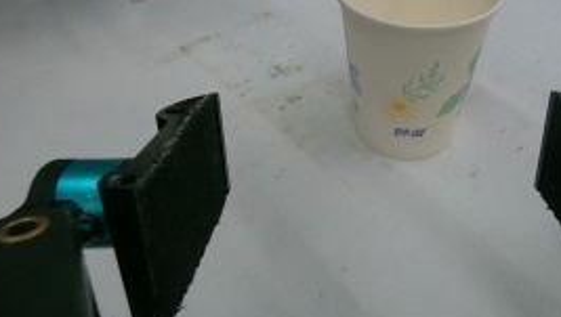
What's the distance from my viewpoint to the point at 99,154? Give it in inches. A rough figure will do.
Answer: 10
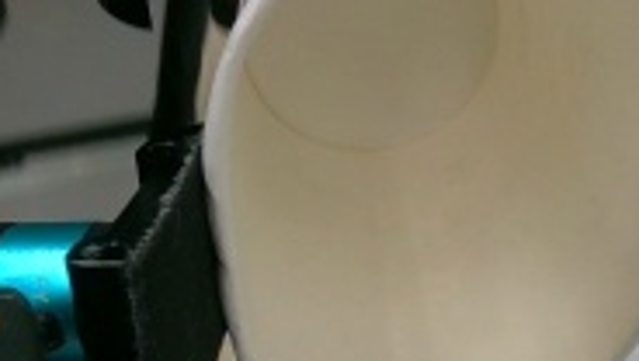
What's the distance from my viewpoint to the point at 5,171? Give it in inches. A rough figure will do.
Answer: 61
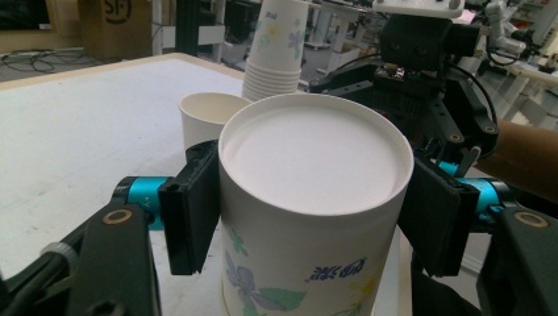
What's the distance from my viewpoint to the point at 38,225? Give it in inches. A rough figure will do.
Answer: 8
